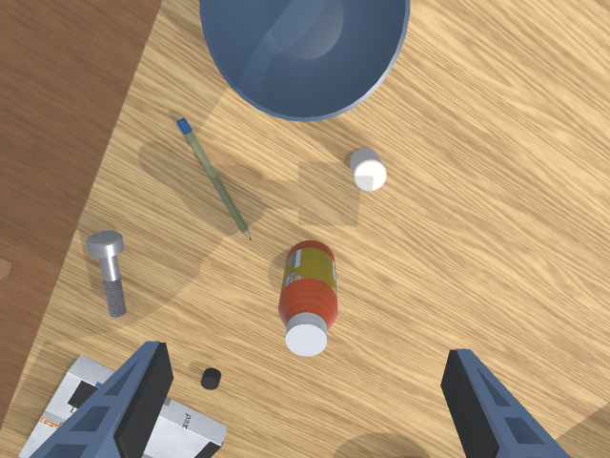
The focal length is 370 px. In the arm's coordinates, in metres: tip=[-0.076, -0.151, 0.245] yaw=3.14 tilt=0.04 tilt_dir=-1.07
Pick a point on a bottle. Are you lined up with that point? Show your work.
Bottle: pixel (308, 297)
Spot straight below the gripper: (316, 166)
Error right in the image ≈ -0.003 m
Error up in the image ≈ -0.077 m
Image right, in the arm's axes = (cos(yaw), sin(yaw)) = (cos(3.14), sin(3.14)) = (-1.000, 0.002)
Image up, in the arm's axes = (-sin(yaw), cos(yaw)) = (-0.002, -1.000)
Move = error right × image right + error up × image up = -0.003 × (-1.000, 0.002) + (-0.077) × (-0.002, -1.000) = (0.003, 0.077) m
Goal = tip + move = (-0.076, -0.151) + (0.003, 0.077) = (-0.073, -0.074) m
Distance to move = √(0.003² + 0.077²) = 0.077 m
Lined up (within 0.02 m)? 0.077 ≥ 0.02, so no
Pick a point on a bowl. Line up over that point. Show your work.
Bowl: pixel (304, 52)
Spot straight below the gripper: (316, 166)
Error right in the image ≈ -0.011 m
Error up in the image ≈ 0.090 m
Image right, in the arm's axes = (cos(yaw), sin(yaw)) = (cos(3.14), sin(3.14)) = (-1.000, 0.002)
Image up, in the arm's axes = (-sin(yaw), cos(yaw)) = (-0.002, -1.000)
Move = error right × image right + error up × image up = -0.011 × (-1.000, 0.002) + 0.090 × (-0.002, -1.000) = (0.011, -0.090) m
Goal = tip + move = (-0.076, -0.151) + (0.011, -0.090) = (-0.065, -0.241) m
Distance to move = √(0.011² + (-0.090)²) = 0.091 m
Already lined up (within 0.02 m)? 0.091 ≥ 0.02, so no
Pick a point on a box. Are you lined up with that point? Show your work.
Box: pixel (169, 432)
Spot straight below the gripper: (316, 166)
Error right in the image ≈ -0.167 m
Error up in the image ≈ -0.324 m
Image right, in the arm's axes = (cos(yaw), sin(yaw)) = (cos(3.14), sin(3.14)) = (-1.000, 0.002)
Image up, in the arm's axes = (-sin(yaw), cos(yaw)) = (-0.002, -1.000)
Move = error right × image right + error up × image up = -0.167 × (-1.000, 0.002) + (-0.324) × (-0.002, -1.000) = (0.168, 0.324) m
Goal = tip + move = (-0.076, -0.151) + (0.168, 0.324) = (0.092, 0.173) m
Distance to move = √(0.168² + 0.324²) = 0.365 m
Lined up (within 0.02 m)? 0.365 ≥ 0.02, so no
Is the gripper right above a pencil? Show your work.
Pencil: pixel (213, 176)
Spot straight below the gripper: (316, 166)
Error right in the image ≈ -0.090 m
Error up in the image ≈ -0.008 m
Image right, in the arm's axes = (cos(yaw), sin(yaw)) = (cos(3.14), sin(3.14)) = (-1.000, 0.002)
Image up, in the arm's axes = (-sin(yaw), cos(yaw)) = (-0.002, -1.000)
Move = error right × image right + error up × image up = -0.090 × (-1.000, 0.002) + (-0.008) × (-0.002, -1.000) = (0.090, 0.008) m
Goal = tip + move = (-0.076, -0.151) + (0.090, 0.008) = (0.014, -0.143) m
Distance to move = √(0.090² + 0.008²) = 0.090 m
Lined up (within 0.02 m)? 0.090 ≥ 0.02, so no
